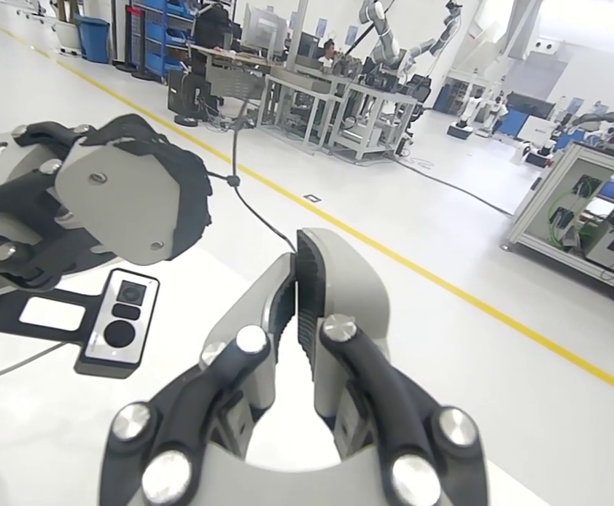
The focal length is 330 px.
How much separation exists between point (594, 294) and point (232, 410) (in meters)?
3.35

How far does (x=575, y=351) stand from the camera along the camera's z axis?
1.88m

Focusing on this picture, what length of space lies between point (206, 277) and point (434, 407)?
52.5 centimetres

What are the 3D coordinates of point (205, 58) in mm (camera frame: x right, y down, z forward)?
(-1165, -2209, 3619)

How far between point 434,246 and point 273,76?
2771 millimetres

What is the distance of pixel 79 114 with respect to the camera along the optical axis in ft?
9.26

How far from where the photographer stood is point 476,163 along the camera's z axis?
5331 millimetres

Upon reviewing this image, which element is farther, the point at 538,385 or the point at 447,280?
the point at 447,280

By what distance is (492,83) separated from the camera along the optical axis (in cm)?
570.7

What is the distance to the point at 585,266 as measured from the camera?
101.30 inches

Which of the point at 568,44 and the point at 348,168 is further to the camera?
the point at 568,44

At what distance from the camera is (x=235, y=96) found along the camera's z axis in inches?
152.58

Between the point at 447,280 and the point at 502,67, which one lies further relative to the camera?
the point at 502,67

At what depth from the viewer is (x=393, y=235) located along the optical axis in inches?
99.94

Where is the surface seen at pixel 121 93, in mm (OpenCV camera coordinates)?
(-2163, -1848, 3660)

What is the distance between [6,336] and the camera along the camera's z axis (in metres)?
0.36

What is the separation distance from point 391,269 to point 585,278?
73.68 inches

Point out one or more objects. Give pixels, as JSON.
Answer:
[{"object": "black zip tie", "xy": [233, 180]}]
